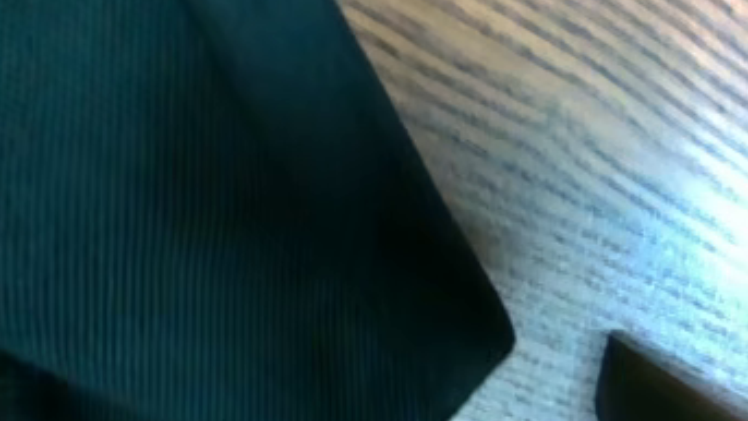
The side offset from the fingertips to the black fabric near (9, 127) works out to 37 mm left.
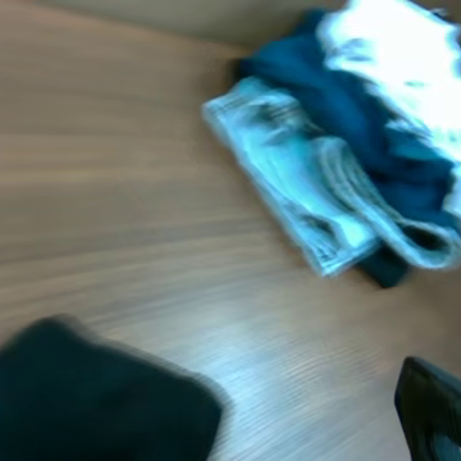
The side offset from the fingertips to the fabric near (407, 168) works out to 178 mm right.
